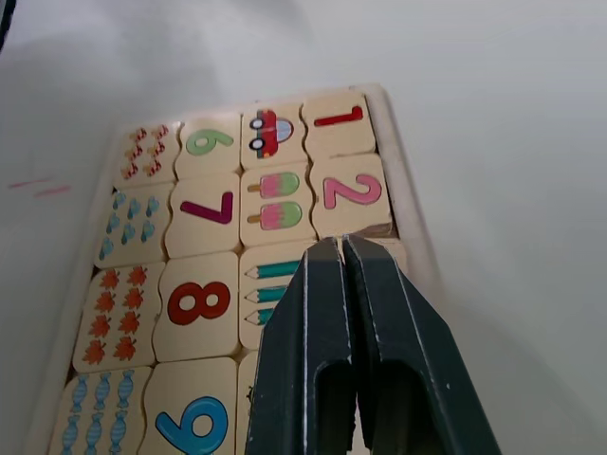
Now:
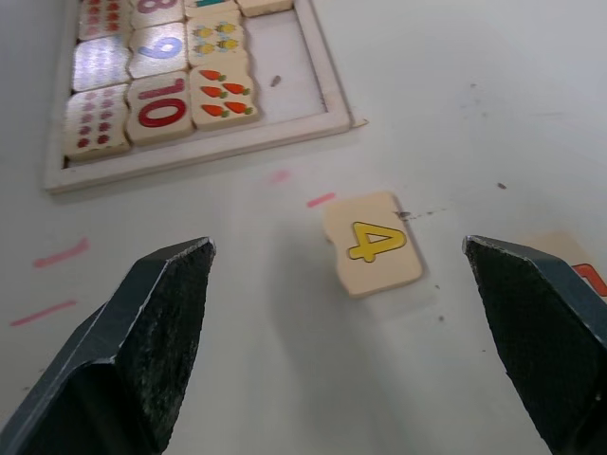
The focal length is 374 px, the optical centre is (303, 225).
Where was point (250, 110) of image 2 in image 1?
out of view
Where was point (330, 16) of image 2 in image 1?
[487, 373]
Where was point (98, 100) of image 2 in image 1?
out of view
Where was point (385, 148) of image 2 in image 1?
out of view
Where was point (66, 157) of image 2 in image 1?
out of view
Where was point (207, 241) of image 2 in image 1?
out of view
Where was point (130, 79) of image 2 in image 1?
out of view
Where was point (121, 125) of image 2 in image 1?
out of view
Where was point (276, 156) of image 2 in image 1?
out of view
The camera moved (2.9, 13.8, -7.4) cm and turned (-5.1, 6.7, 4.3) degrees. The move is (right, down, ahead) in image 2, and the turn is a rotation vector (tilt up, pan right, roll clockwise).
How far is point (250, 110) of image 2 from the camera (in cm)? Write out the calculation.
In image 1: out of view, so can't triangulate
Estimated depth ≈ 16.0 cm
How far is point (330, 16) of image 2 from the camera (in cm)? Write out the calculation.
In image 1: (487, 373)
Lens distortion: small
Without the rotation = (487, 373) rotated by (5.1, -6.7, -4.3) degrees = (440, 318)
Parallax in y = 318 - 16 = 302 px
Pixels from centre = 318 - 225 = 93 px
Depth = (focal length × move down - pixels from centre × move ahead) / parallax = (374 × 13.8 - 93 × (-7.4)) / 302 = (5161.2 - (-688.2)) / 302 = 5849.4 / 302 = 19.4 cm
